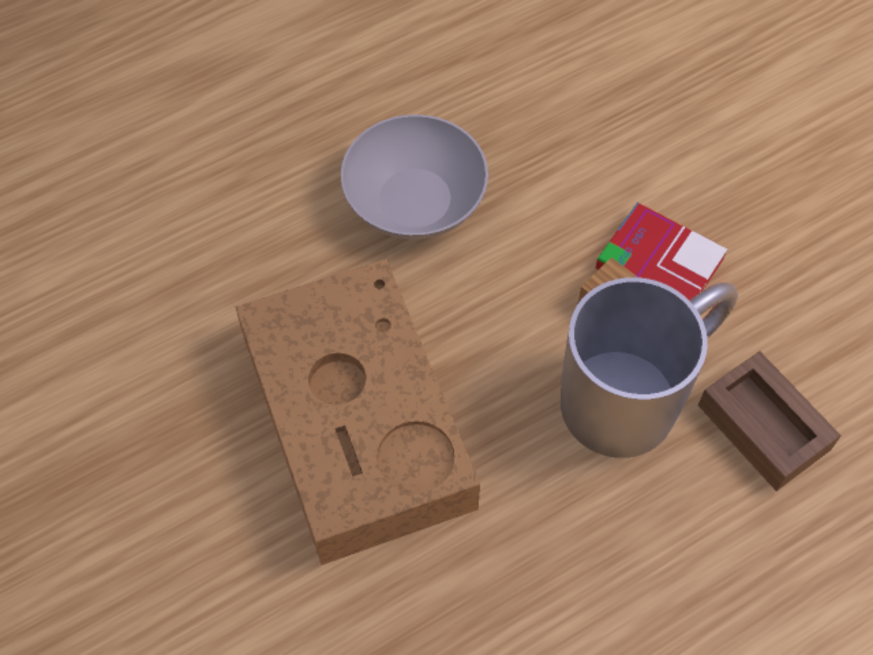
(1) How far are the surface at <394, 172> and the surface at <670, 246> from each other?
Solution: approx. 178 mm
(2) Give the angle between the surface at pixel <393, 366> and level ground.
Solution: approx. 0°
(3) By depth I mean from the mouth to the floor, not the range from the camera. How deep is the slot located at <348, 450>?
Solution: approx. 6 mm
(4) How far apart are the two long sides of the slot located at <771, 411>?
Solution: approx. 21 mm
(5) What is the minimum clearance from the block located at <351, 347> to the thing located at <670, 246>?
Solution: approx. 122 mm
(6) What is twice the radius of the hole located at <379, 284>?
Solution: approx. 6 mm
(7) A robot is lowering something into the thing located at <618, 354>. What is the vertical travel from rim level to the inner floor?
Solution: approx. 76 mm
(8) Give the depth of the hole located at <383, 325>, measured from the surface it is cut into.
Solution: approx. 4 mm
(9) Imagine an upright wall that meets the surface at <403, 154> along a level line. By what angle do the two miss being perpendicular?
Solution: approx. 40°
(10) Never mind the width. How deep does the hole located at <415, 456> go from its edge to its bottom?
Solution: approx. 4 mm
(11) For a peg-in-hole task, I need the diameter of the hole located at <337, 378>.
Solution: approx. 31 mm
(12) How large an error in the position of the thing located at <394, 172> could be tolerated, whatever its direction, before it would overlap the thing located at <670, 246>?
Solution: approx. 77 mm
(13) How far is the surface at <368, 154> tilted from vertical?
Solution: approx. 39°
